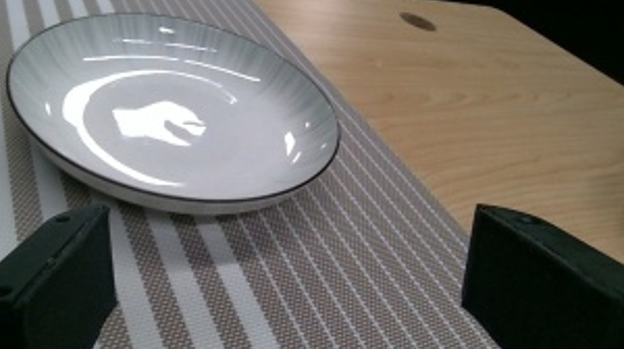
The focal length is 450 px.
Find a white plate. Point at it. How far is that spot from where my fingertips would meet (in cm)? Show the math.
Where the fingertips would meet: at (288, 233), depth: about 11.4 cm
White plate: at (167, 111), depth: about 27.7 cm
Forward = object depth - fingertip depth = 27.7 - 11.4 = 16.3 cm
Right of the fingertips: about -6.0 cm
Down from the fingertips: about -6.4 cm
Distance = sqrt(forward^2 + right^2 + down^2) = sqrt(16.3^2 + (-6.0)^2 + (-6.4)^2) = 18.5 cm
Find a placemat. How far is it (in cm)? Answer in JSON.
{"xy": [290, 339], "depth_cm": 18.9}
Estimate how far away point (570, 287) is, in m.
0.069
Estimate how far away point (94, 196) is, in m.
0.217
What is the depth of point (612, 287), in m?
0.063
